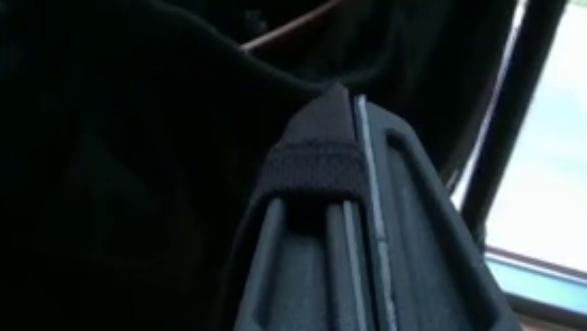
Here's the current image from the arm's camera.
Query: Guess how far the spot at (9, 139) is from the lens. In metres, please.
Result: 0.332 m
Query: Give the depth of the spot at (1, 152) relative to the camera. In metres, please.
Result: 0.333 m
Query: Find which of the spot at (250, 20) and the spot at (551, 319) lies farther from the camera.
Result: The spot at (551, 319)
